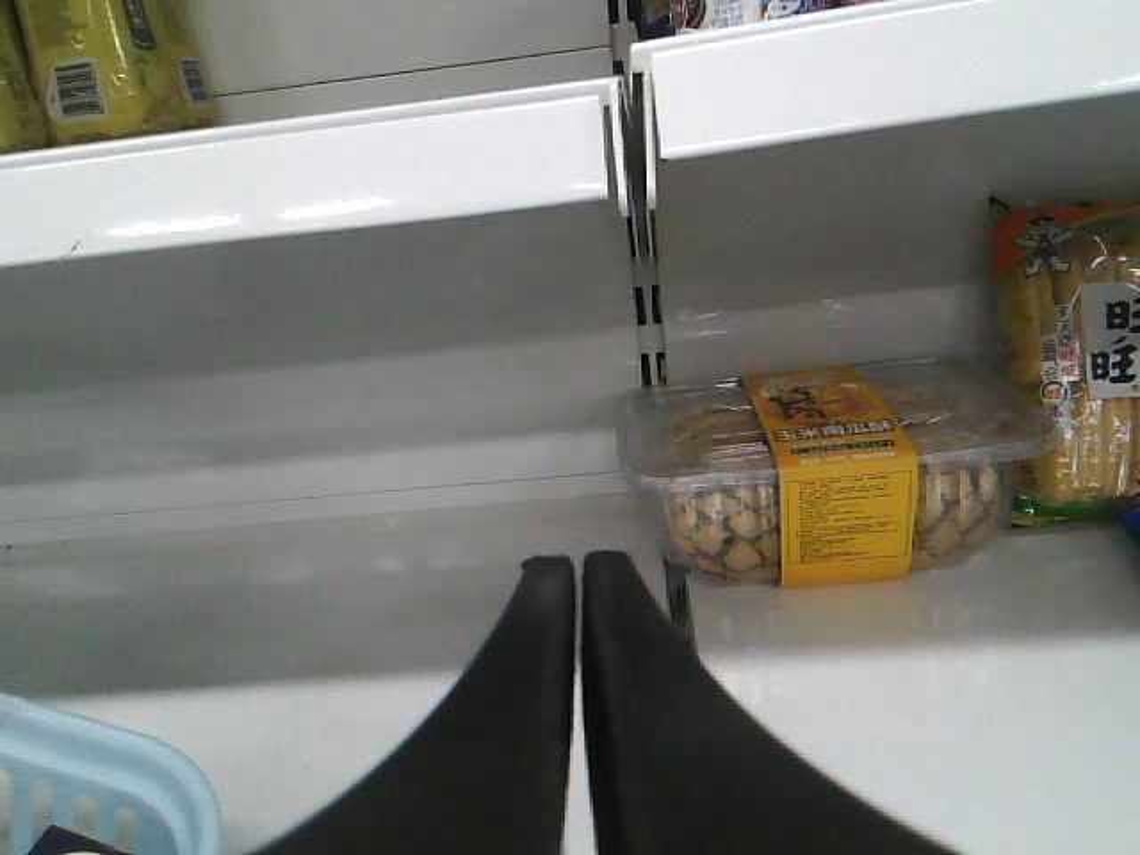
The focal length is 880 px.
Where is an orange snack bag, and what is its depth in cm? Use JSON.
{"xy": [1069, 382], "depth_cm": 52.9}
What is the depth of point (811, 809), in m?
0.064
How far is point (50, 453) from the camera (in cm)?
68.4
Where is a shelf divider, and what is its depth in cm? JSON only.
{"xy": [642, 268], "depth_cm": 59.9}
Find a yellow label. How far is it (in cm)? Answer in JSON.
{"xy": [829, 471], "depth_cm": 46.7}
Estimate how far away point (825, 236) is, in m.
0.582
